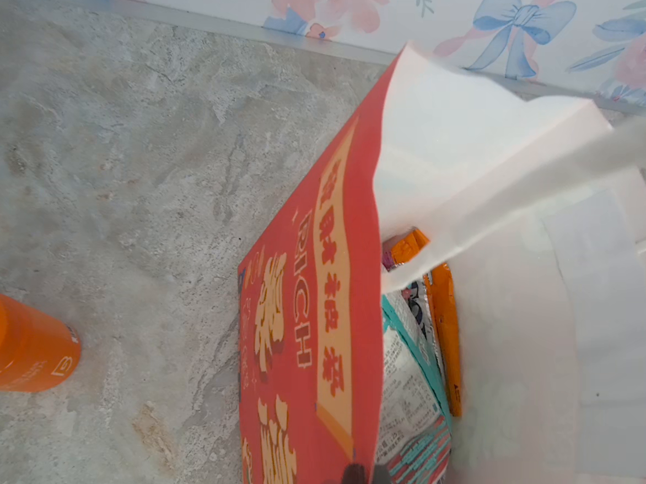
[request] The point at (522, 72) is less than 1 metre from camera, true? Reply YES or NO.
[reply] YES.
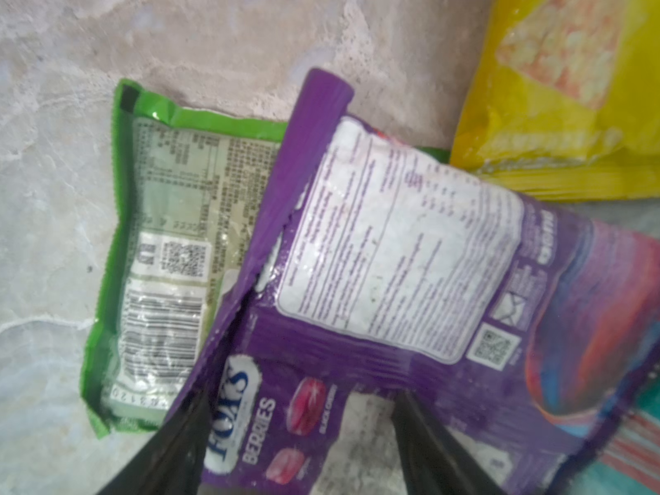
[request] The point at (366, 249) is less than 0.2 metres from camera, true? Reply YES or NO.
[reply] YES.
